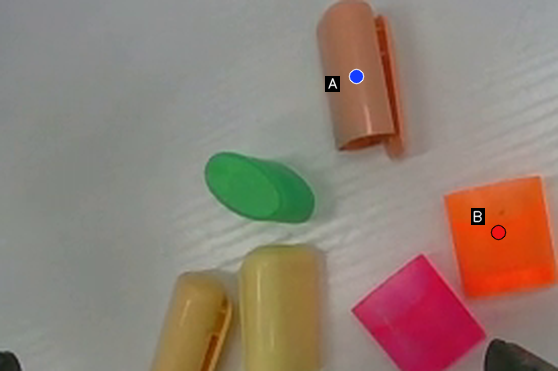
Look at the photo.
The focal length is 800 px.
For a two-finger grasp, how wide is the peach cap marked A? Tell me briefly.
roughly 2.0 cm

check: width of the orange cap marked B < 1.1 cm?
nope

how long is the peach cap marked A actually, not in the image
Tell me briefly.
Roughly 4.0 cm at its longest.

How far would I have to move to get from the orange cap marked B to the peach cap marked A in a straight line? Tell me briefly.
Roughly 5.8 cm.

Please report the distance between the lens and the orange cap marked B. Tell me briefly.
About 22.0 cm.

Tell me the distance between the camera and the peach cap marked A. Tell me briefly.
Estimated at 22.3 cm.

